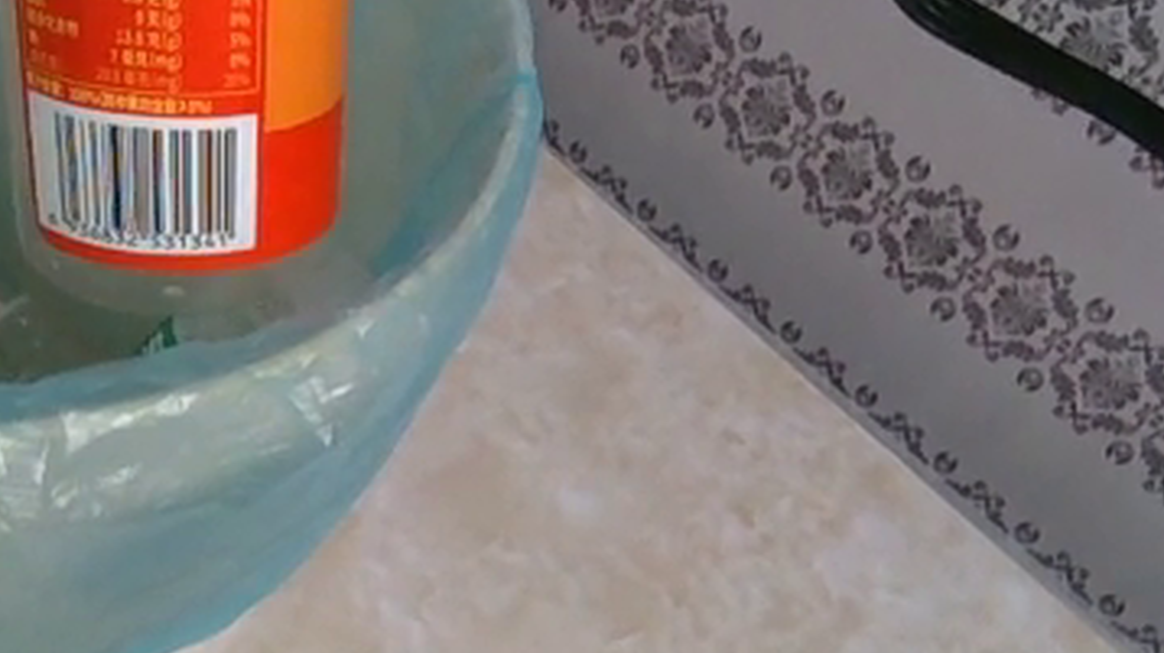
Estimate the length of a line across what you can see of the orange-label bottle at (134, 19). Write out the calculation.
Real size: about 5.0 cm
Edge pixels: (18, 15), (346, 27)
Size in pixels = sqrt((346 - 18)^2 + (27 - 15)^2) = 328 px
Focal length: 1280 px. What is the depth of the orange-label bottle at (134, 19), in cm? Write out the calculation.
Distance from the camera = focal length * real size / size in pixels = 1280 * 5.0 / 328 = 19.5 cm
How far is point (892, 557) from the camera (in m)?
0.64
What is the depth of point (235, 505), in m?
0.20
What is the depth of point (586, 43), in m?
0.80
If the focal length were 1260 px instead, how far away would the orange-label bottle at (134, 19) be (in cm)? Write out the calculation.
Distance from the camera = focal length * real size / size in pixels = 1260 * 5.0 / 328 = 19.2 cm
